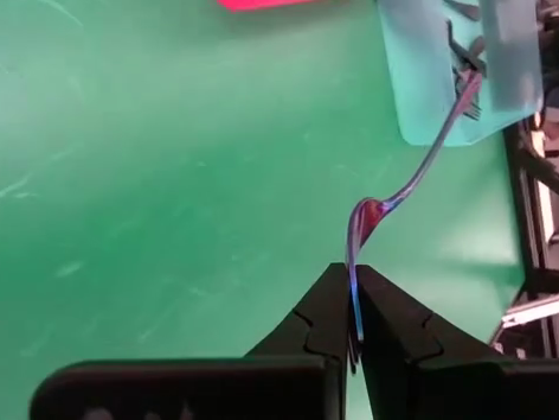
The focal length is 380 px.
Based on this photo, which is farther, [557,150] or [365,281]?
[557,150]

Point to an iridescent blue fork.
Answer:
(413,185)

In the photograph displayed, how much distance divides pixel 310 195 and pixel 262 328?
109 mm

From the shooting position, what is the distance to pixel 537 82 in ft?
1.521

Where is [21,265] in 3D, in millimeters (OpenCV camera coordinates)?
(-123, 27, 194)

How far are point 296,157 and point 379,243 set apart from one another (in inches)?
5.10

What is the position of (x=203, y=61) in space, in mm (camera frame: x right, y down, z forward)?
(-48, -95, 252)

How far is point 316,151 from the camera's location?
31.3 cm

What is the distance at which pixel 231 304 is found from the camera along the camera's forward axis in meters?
0.265

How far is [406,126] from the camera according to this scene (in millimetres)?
379

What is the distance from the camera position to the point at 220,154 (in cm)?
26.0

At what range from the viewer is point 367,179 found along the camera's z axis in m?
0.354

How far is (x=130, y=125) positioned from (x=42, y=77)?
0.045 metres

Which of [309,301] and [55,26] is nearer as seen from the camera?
[309,301]

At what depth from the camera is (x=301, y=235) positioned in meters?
0.304

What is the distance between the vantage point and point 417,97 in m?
0.360

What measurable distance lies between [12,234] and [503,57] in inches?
22.17
